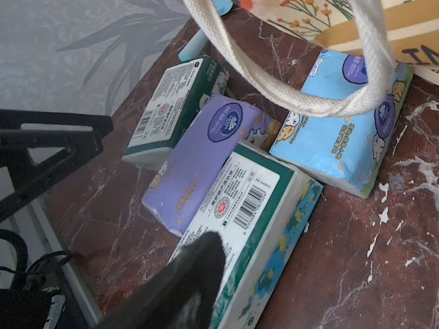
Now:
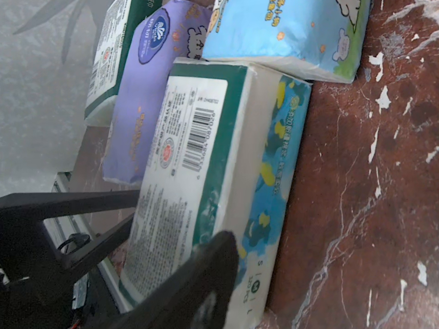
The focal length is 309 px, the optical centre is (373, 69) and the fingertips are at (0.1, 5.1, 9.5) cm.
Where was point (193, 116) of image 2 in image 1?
[249, 190]
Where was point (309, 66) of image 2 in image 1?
[347, 185]
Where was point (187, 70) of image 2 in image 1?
[249, 154]
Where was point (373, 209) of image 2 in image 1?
[365, 290]
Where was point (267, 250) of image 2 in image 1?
[265, 296]
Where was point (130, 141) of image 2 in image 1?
[185, 187]
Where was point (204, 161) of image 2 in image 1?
[251, 224]
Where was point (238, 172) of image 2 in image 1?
[269, 237]
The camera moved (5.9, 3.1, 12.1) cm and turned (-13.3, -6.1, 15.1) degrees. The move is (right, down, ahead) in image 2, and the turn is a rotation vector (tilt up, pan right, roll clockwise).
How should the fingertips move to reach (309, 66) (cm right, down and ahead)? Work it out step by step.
Same point in image 1: (347, 185)
Lens distortion: small
With the camera's turn undone = (347, 185) rotated by (13.3, 6.1, -15.1) degrees = (401, 108)
Parallax in x = 401 - 309 = 92 px
Pixels from centre = 401 - 373 = 28 px
Depth = (focal length × move right - pixels from centre × move ahead) / parallax = (309 × 5.9 - 28 × 12.1) / 92 = (1823.1 - 338.8) / 92 = 1484.3 / 92 = 16.1 cm
Right of the camera = (x - centre x) × depth / focal length = (309 - 373) × 16.1 / 309 = -3.3 cm
Down from the camera = (y - centre y) × depth / focal length = (66 - 69) × 16.1 / 309 = -0.2 cm
From the fingertips = (right, down, depth) - fingertips = (-3.3, -0.2, 16.1) - (0.1, 5.1, 9.5) = (-3.4, -5.3, 6.6) cm
Would closing now pinch that exact spot? no
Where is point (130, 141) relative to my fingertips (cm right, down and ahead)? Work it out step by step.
Same point in image 1: (185, 187)
Lens distortion: small
With the camera's turn undone = (185, 187) rotated by (13.3, 6.1, -15.1) degrees = (262, 142)
Parallax in x = 262 - 130 = 132 px
Pixels from centre = 262 - 373 = -111 px
Depth = (focal length × move right - pixels from centre × move ahead) / parallax = (309 × 5.9 - (-111) × 12.1) / 132 = (1823.1 - (-1343.1)) / 132 = 3166.2 / 132 = 24.0 cm
Right of the camera ≈ -18.9 cm
Down from the camera ≈ 5.2 cm
From the fingertips = (right, down, depth) - fingertips = (-18.9, 5.2, 24.0) - (0.1, 5.1, 9.5) = (-19.0, 0.1, 14.5) cm
Would closing now pinch that exact spot? no
